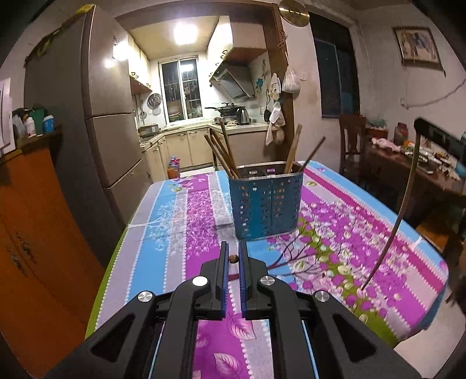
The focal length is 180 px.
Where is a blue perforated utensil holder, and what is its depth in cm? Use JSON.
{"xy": [266, 198], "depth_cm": 33.1}
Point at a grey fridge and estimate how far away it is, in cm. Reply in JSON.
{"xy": [118, 183], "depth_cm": 79.4}
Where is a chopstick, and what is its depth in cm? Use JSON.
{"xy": [305, 165], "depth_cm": 32.4}
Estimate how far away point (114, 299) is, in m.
0.246
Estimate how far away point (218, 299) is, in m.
0.071
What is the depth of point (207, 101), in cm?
315.3
